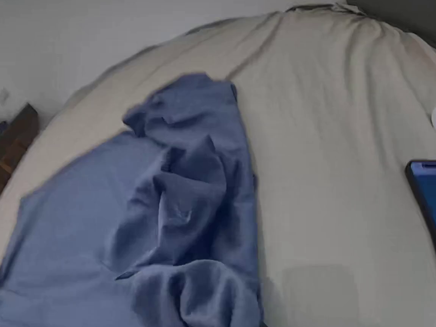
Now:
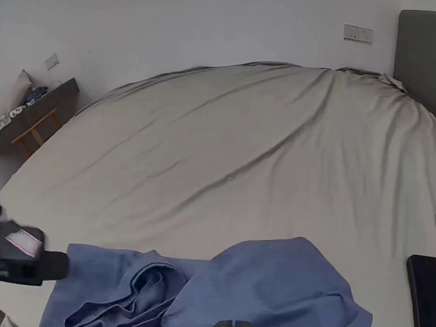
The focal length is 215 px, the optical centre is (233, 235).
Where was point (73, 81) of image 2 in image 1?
[29, 105]
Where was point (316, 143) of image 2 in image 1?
[262, 72]
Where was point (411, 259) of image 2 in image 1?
[410, 167]
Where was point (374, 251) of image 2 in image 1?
[355, 167]
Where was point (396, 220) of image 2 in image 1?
[378, 126]
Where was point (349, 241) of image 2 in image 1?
[317, 160]
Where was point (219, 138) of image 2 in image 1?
hidden
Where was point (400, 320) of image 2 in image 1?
[416, 254]
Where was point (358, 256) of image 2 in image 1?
[333, 176]
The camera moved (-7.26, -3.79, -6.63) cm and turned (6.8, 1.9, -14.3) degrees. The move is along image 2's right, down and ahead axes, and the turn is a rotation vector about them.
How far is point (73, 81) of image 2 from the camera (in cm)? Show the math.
Same point in image 1: (29, 105)
Lens distortion: too large to triangulate
Estimated depth ~ 110.1 cm
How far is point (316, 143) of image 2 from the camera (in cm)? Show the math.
Same point in image 1: (262, 72)
Lens distortion: too large to triangulate
Estimated depth ~ 42.5 cm
